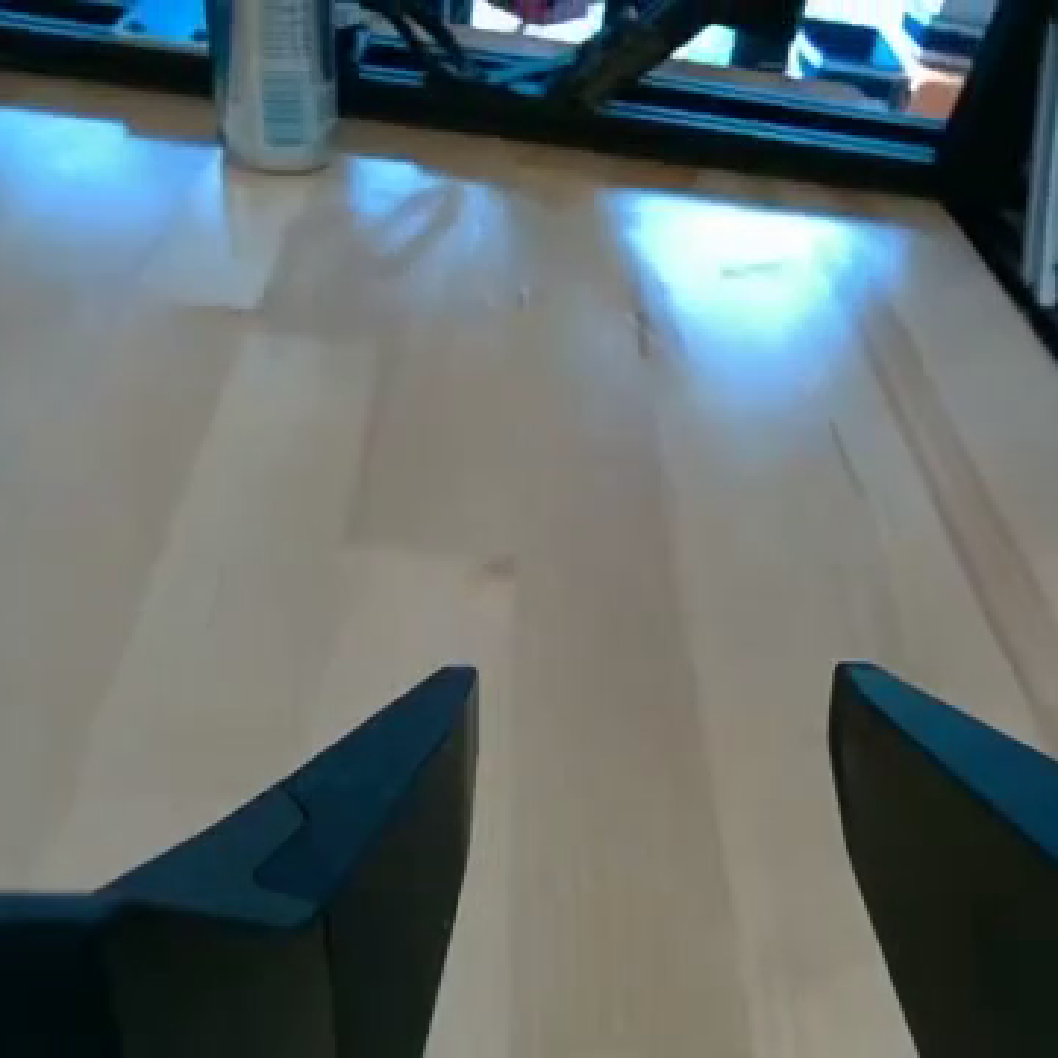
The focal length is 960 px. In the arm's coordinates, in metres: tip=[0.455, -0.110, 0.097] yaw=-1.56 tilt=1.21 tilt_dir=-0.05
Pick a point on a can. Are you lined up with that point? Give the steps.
Can: pixel (289, 89)
Going straight down, the gripper lands at: (519, 1053)
Offset right in the picture ≈ -0.113 m
Offset up in the picture ≈ 0.343 m
Picture right, in the arm's axes = (cos(yaw), sin(yaw)) = (cos(-1.56), sin(-1.56)) = (0.011, -1.000)
Picture up, in the arm's axes = (-sin(yaw), cos(yaw)) = (1.000, 0.011)
Move = offset right · picture right + offset up · picture up = -0.113 · (0.011, -1.000) + 0.343 · (1.000, 0.011) = (0.342, 0.117) m
New position = tip + move = (0.455, -0.110) + (0.342, 0.117) = (0.797, 0.007) m
Length of the move = √(0.342² + 0.117²) = 0.361 m
Lined up (within 0.02 m)? 0.361 ≥ 0.02, so no
